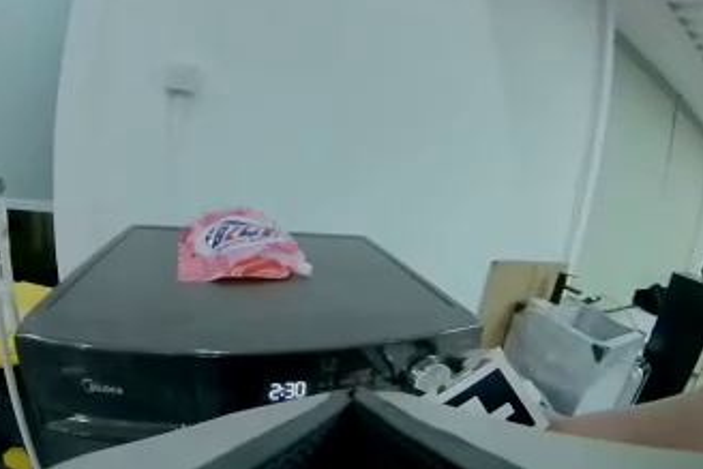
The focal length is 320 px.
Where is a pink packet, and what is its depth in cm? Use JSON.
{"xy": [241, 245], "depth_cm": 54.9}
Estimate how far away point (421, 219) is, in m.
1.295
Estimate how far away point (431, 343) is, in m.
0.418
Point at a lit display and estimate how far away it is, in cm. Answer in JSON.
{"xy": [286, 390], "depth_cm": 35.0}
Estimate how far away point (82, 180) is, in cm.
86.3
